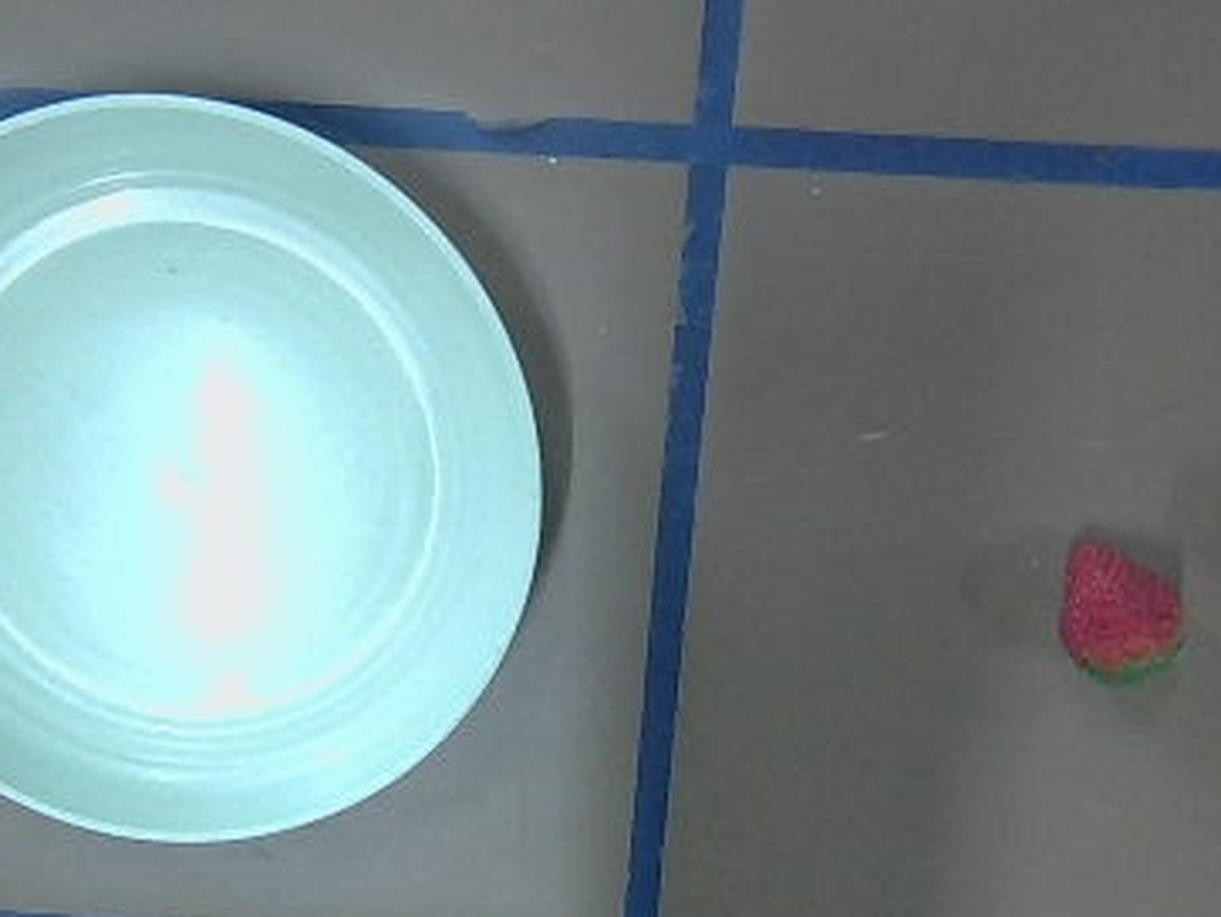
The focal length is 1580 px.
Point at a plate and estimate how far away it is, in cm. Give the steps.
Pixel: (170, 446)
Opposite edges: (165, 99), (165, 837)
Span in the image = 837 - 99 = 738 px
Actual span ≈ 19.4 cm
Depth = focal length * actual span / span in the image = 1580 * 19.4 / 738 = 41.5 cm
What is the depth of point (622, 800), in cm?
45.9
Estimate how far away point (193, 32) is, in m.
0.40
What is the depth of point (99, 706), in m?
0.44
